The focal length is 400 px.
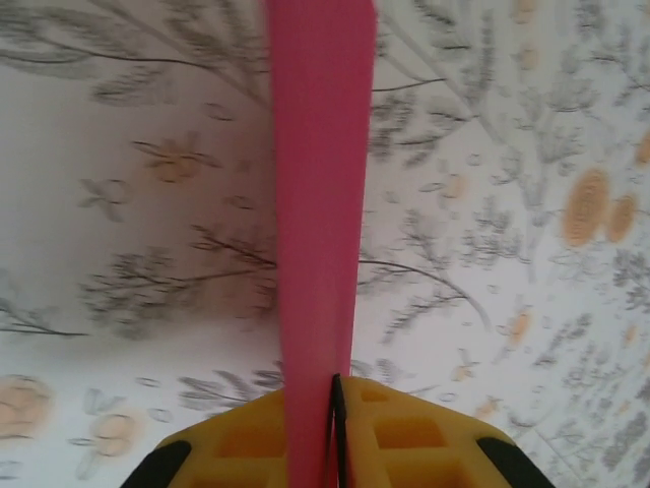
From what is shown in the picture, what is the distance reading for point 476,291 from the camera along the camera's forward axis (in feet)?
0.558

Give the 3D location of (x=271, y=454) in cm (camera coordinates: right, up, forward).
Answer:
(-1.0, -3.7, 7.0)

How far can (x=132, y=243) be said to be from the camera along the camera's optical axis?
0.096 metres

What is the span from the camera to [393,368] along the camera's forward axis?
0.158m

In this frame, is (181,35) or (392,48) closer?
(181,35)

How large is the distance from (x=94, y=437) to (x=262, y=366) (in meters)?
0.048

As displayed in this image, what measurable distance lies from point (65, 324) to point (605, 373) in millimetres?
318

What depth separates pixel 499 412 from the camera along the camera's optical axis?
0.692 feet

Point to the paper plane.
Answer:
(317, 203)

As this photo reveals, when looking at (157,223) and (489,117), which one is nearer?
(157,223)

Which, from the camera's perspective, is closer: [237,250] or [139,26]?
[139,26]

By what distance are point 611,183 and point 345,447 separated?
20.8cm

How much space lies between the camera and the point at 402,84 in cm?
12.2

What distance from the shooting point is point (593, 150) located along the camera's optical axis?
18.4 centimetres

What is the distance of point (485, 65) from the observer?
13.6 centimetres

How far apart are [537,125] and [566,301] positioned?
10.5 cm

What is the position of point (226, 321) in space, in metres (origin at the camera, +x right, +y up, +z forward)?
(-0.029, -0.023, 0.115)

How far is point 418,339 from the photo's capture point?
6.29 inches
